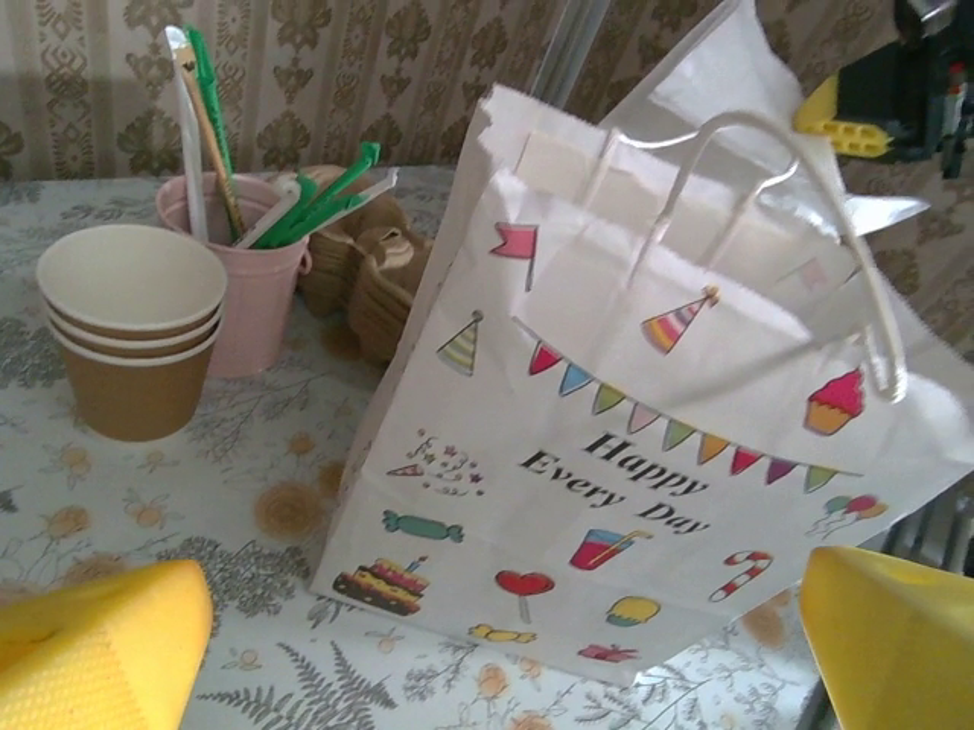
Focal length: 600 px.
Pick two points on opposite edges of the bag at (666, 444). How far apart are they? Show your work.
True span ≈ 37.8 cm
Endpoints: (591, 675), (772, 123)
Span in the image = √((772 - 591)² + (675 - 123)²) = 581 px
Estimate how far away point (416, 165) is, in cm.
85.7
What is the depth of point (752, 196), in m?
0.295
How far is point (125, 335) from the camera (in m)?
0.291
